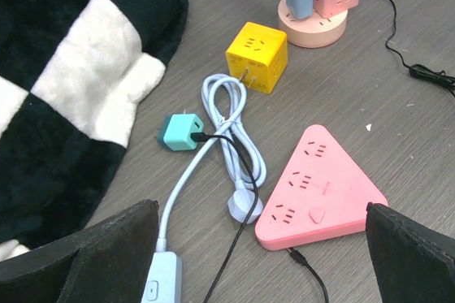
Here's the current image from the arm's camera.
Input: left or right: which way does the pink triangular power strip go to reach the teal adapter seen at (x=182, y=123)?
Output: left
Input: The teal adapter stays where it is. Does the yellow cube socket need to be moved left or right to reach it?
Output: left
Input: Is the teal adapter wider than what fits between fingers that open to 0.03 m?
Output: Yes
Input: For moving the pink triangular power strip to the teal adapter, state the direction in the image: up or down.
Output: up
